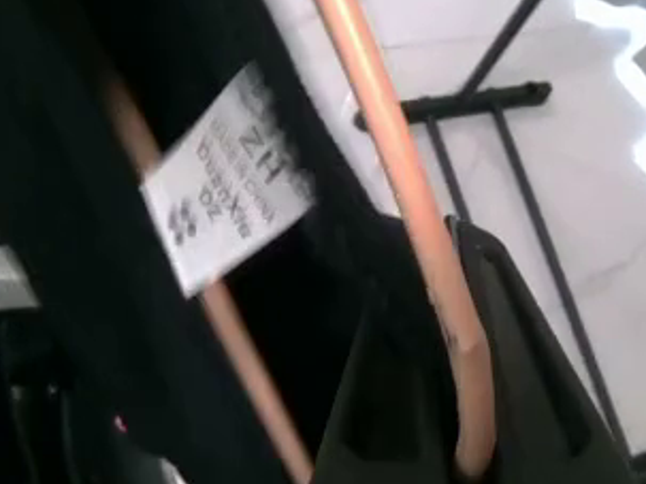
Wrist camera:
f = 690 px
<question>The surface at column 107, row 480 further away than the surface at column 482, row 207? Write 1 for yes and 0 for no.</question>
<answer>0</answer>
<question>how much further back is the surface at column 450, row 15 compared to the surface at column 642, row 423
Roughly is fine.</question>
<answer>About 0.2 meters.</answer>
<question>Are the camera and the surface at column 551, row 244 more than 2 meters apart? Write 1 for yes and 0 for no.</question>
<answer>0</answer>
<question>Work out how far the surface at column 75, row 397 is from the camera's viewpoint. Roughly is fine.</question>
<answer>About 0.8 meters.</answer>
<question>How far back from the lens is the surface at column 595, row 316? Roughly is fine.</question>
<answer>About 1.2 meters.</answer>
